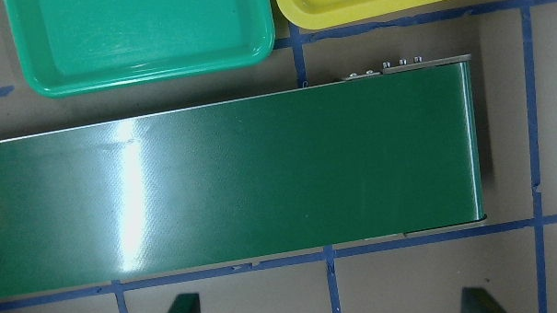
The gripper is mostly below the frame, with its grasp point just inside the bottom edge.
Prompt: How far is the green tray located at column 115, row 5 from the tool's pointing line, up or down, in the wrist camera image? A rough figure will do.
Response: In the wrist view, the vertical jog that puts the tool tip in line with the green tray located at column 115, row 5 is 168 mm up.

Prompt: Is the green tray located at column 115, row 5 sitting left or right of the fingertips?
Response: Horizontally, the green tray located at column 115, row 5 is offset from the gripper to the left.

